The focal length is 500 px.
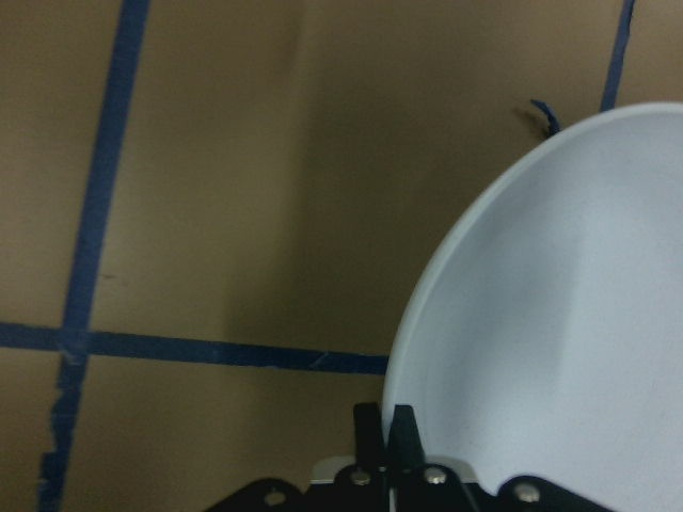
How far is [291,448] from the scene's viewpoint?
24.6cm

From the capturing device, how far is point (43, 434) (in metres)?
0.207

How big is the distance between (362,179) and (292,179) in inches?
1.32

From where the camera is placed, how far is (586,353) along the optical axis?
205mm

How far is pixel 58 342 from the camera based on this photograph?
0.203 m

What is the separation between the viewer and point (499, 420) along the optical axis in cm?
19.6

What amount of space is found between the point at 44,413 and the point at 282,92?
168 mm

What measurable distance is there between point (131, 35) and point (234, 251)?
0.310ft

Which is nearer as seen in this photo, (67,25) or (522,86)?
(67,25)

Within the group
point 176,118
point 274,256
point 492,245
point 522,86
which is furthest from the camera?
point 522,86

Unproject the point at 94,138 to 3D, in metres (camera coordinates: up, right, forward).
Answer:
(0.046, -0.101, 0.196)

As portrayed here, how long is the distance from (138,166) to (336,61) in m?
0.097

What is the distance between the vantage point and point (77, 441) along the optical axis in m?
0.212

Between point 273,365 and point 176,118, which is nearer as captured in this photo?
point 176,118

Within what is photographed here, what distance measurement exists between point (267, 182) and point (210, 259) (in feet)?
0.137

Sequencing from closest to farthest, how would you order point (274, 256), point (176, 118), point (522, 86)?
point (176, 118), point (274, 256), point (522, 86)

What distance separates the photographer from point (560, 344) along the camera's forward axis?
20.1 cm

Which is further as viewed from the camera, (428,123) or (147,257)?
(428,123)

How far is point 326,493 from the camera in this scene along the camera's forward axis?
0.115 metres

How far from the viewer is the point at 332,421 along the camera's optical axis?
252 mm

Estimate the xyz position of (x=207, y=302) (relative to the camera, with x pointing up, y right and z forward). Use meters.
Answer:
(-0.021, -0.063, 0.221)

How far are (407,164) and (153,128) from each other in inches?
4.54

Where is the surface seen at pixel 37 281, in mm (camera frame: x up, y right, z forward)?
(-11, -123, 197)
